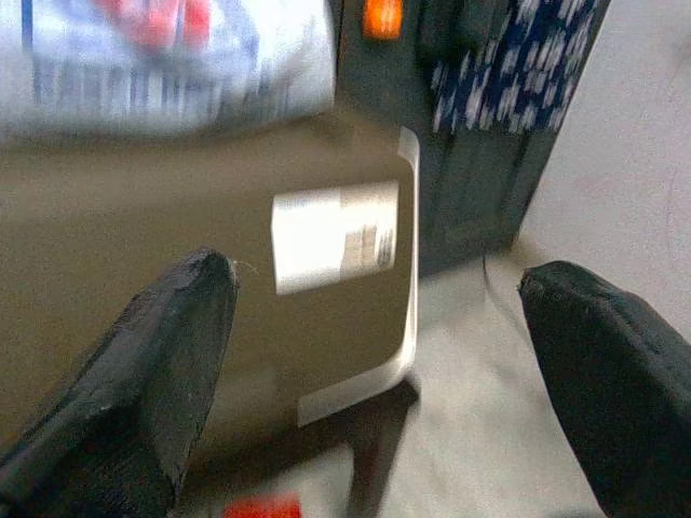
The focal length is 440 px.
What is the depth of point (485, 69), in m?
0.92
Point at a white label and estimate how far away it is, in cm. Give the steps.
Location: (329, 234)
Endpoints: (331, 189), (341, 279)
Size in pixels = √((341 - 331)² + (279 - 189)²) = 91 px
Real size ≈ 6.7 cm
Depth = focal length · real size / size in pixels = 440 · 6.7 / 91 = 32.4 cm
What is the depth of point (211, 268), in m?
0.09
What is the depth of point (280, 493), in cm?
80.9
